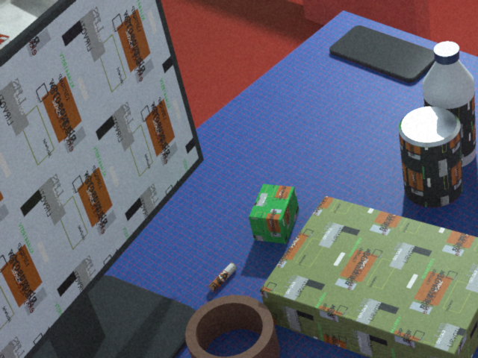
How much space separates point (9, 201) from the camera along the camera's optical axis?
994 mm

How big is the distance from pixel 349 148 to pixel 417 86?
15.8cm

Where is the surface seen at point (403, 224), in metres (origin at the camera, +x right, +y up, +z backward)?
(0.192, -0.053, -1.188)

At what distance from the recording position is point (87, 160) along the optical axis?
107.9 cm

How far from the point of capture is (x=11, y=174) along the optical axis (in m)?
0.99

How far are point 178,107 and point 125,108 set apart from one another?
0.327 feet

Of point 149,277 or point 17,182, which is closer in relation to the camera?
point 17,182

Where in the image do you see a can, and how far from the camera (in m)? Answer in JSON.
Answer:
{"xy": [431, 156], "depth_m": 1.219}

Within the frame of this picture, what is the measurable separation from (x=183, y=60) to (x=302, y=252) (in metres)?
1.98

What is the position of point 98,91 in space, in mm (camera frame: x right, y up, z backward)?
(-147, 92, -1065)

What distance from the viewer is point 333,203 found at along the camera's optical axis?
4.052ft

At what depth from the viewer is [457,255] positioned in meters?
1.14

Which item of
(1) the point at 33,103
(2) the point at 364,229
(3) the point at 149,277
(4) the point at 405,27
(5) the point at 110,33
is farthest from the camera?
(4) the point at 405,27

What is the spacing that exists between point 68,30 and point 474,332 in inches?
20.83

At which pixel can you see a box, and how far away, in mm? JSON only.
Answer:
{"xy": [274, 213], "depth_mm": 1263}

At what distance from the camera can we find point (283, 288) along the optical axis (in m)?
1.15

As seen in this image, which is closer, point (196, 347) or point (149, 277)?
point (196, 347)

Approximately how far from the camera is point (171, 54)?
3.799ft

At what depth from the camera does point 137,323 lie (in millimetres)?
1215
